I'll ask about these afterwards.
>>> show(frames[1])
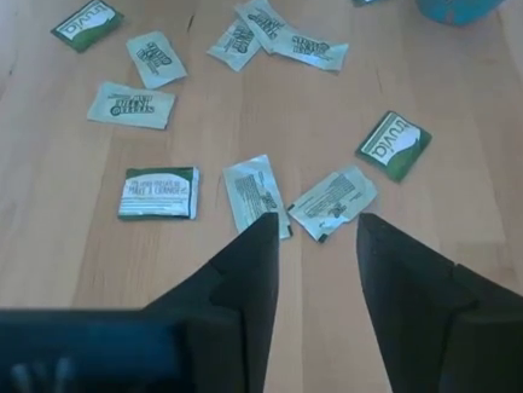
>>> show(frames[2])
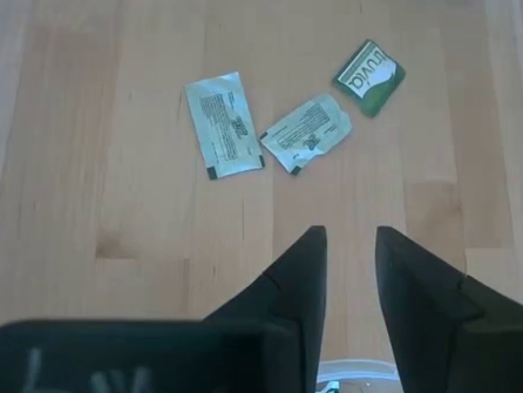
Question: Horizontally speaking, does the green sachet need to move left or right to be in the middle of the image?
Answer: Left.

